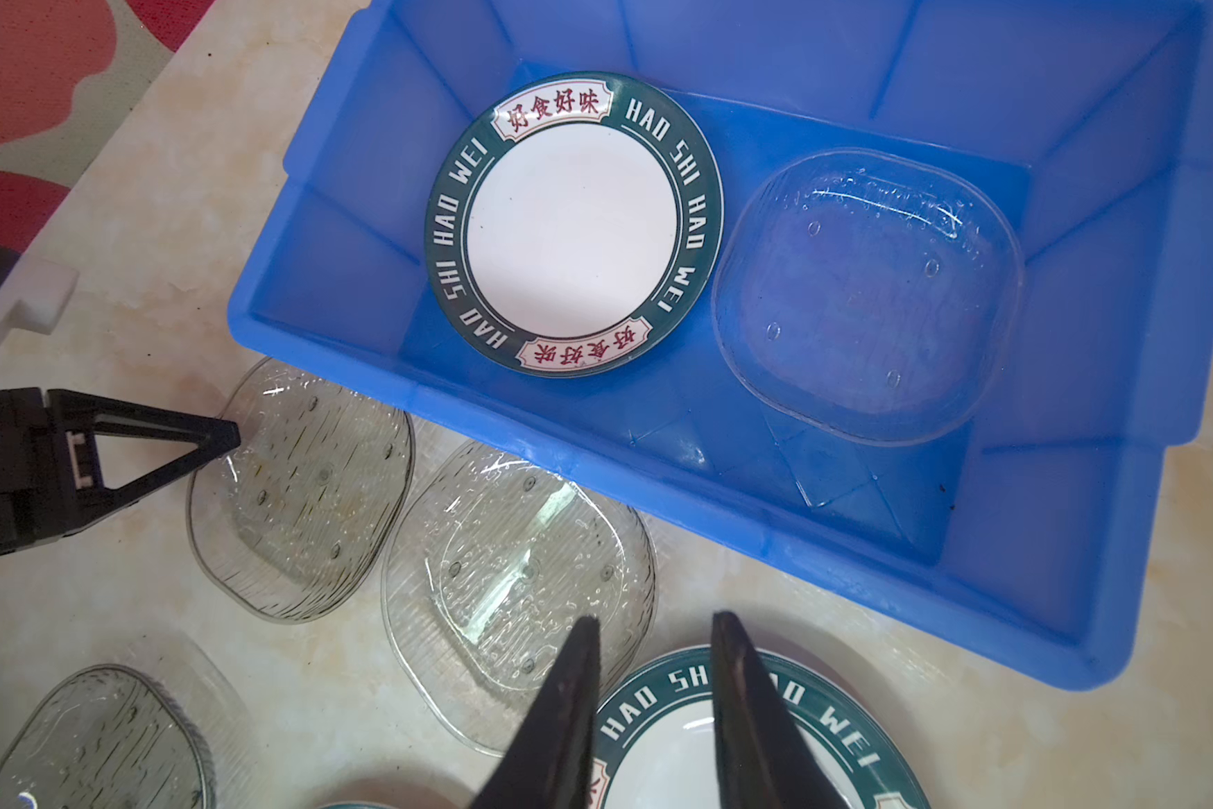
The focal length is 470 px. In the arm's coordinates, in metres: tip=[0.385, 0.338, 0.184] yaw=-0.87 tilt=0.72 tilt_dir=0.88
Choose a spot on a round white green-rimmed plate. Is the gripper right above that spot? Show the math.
Round white green-rimmed plate: at (653, 767)
Where the gripper would land: (697, 549)
Gap right in the picture: about -0.025 m
Gap up in the picture: about -0.098 m
Picture right, in the arm's axes = (cos(yaw), sin(yaw)) = (cos(-0.87), sin(-0.87)) = (0.645, -0.764)
Picture up, in the arm's axes = (-sin(yaw), cos(yaw)) = (0.764, 0.645)
Move = gap right * picture right + gap up * picture up = -0.025 * (0.645, -0.764) + (-0.098) * (0.764, 0.645) = (-0.091, -0.044) m
New position = tip + move = (0.385, 0.338) + (-0.091, -0.044) = (0.294, 0.294) m
Length of the move = sqrt((-0.091)^2 + (-0.044)^2) = 0.101 m
Lined up (within 0.02 m)? 0.101 >= 0.02, so no
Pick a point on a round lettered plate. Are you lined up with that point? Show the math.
Round lettered plate: at (574, 217)
Where the gripper would land: (697, 549)
Gap right in the picture: about -0.069 m
Gap up in the picture: about 0.183 m
Picture right, in the arm's axes = (cos(yaw), sin(yaw)) = (cos(-0.87), sin(-0.87)) = (0.645, -0.764)
Picture up, in the arm's axes = (-sin(yaw), cos(yaw)) = (0.764, 0.645)
Move = gap right * picture right + gap up * picture up = -0.069 * (0.645, -0.764) + 0.183 * (0.764, 0.645) = (0.095, 0.171) m
New position = tip + move = (0.385, 0.338) + (0.095, 0.171) = (0.480, 0.509) m
Length of the move = sqrt(0.095^2 + 0.171^2) = 0.196 m
Lined up (within 0.02 m)? 0.196 >= 0.02, so no
